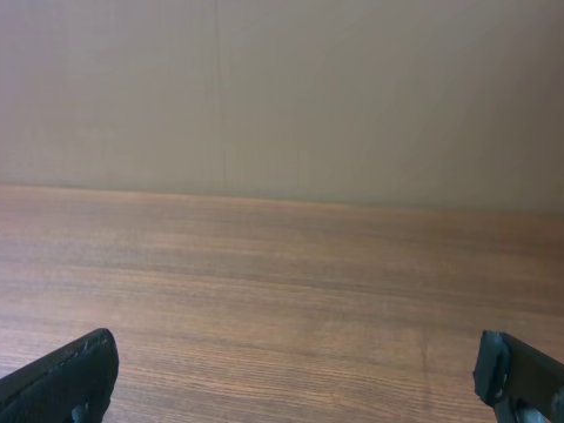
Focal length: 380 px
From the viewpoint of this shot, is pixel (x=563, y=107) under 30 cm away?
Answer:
No.
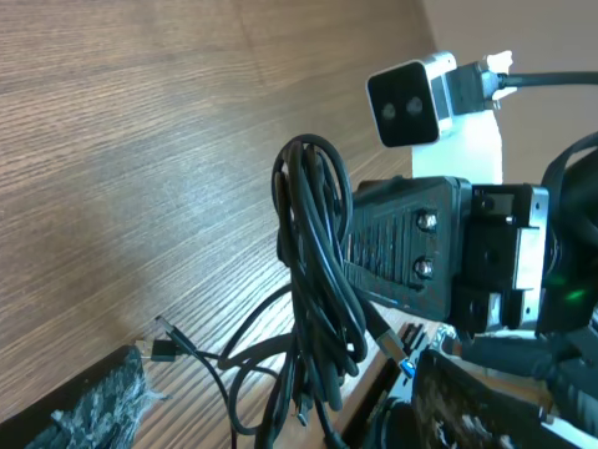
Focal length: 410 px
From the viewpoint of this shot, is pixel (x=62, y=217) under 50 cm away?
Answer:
Yes.
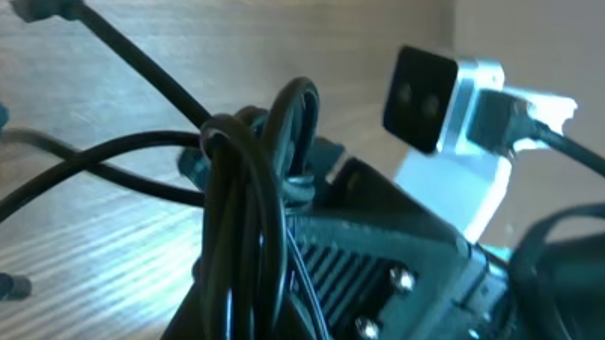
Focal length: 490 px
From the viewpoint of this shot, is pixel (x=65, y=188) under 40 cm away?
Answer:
Yes.
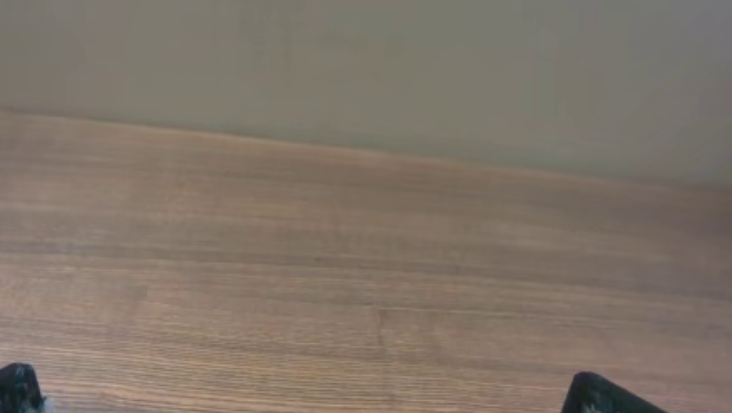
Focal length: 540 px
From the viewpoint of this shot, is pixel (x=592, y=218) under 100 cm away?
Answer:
Yes.
